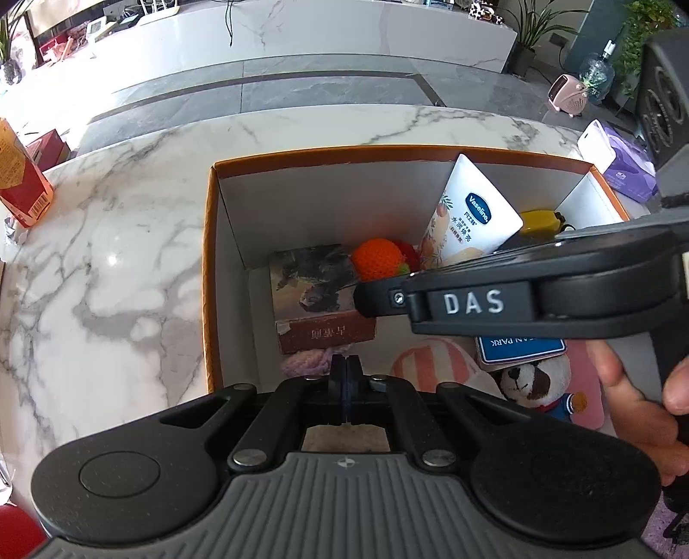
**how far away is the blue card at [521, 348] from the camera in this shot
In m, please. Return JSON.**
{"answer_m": 0.177}

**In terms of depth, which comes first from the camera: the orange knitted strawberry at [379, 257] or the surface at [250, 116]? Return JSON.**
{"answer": "orange knitted strawberry at [379, 257]"}

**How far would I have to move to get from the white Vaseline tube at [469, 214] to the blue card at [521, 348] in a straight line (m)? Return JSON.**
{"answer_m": 0.091}

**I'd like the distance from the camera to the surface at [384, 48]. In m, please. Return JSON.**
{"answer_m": 1.237}

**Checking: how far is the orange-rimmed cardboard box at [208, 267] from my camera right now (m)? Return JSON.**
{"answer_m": 0.128}

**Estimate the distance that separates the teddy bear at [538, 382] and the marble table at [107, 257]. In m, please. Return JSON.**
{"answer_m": 0.364}

